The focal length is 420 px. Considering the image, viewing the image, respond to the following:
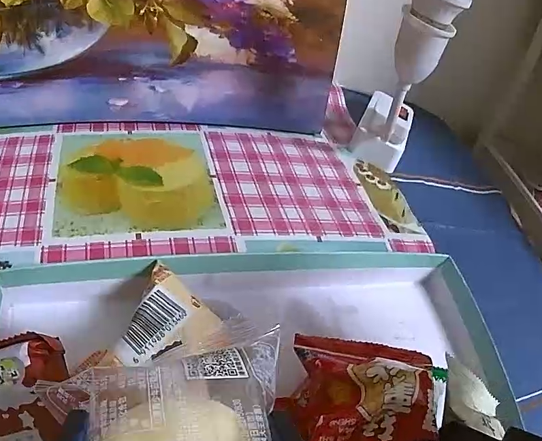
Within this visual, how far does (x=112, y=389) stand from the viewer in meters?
0.101

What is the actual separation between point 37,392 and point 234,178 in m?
0.228

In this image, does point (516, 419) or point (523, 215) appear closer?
point (516, 419)

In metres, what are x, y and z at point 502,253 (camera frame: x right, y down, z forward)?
(0.236, 0.019, 0.377)

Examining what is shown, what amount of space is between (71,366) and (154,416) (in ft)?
0.378

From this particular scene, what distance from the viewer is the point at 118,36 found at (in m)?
0.301

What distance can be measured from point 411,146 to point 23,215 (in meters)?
0.398

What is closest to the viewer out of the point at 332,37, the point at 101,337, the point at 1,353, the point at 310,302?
the point at 1,353

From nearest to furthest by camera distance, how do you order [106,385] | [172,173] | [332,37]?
1. [106,385]
2. [172,173]
3. [332,37]

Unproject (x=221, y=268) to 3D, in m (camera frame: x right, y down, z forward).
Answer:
(-0.028, 0.027, 0.232)

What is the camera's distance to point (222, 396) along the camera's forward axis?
10.5cm

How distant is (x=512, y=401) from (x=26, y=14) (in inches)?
17.35

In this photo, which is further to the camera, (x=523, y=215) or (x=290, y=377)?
(x=523, y=215)

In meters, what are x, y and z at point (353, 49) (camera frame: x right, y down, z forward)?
(0.109, -0.213, 0.483)

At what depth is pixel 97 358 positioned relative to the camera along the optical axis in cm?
15.5

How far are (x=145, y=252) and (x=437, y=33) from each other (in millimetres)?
236

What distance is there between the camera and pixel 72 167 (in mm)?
287

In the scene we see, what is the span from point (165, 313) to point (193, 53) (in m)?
0.238

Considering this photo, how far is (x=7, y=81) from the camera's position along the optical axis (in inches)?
11.20

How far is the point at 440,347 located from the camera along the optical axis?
0.265m

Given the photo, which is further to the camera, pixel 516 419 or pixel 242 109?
pixel 242 109

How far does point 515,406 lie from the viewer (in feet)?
0.709

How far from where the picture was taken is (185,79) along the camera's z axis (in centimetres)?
33.8
